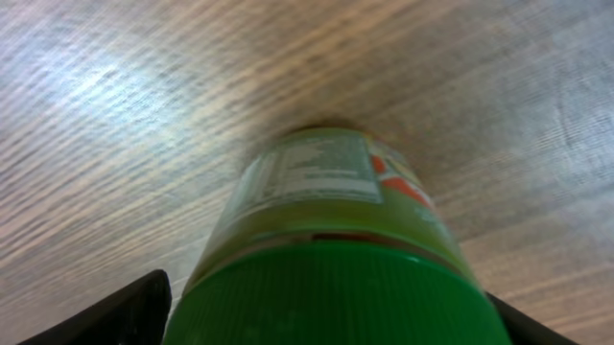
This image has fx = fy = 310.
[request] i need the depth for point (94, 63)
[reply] 4.1 inches
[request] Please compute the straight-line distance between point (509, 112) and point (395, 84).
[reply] 1.6 inches
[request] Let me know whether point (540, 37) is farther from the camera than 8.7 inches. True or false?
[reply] false
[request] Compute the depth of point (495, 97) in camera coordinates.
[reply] 3.9 inches
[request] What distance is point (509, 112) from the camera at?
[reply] 4.0 inches
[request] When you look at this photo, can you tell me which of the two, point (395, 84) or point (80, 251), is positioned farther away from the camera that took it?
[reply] point (80, 251)
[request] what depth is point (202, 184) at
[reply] 4.8 inches
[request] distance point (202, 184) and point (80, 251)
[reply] 2.9 inches
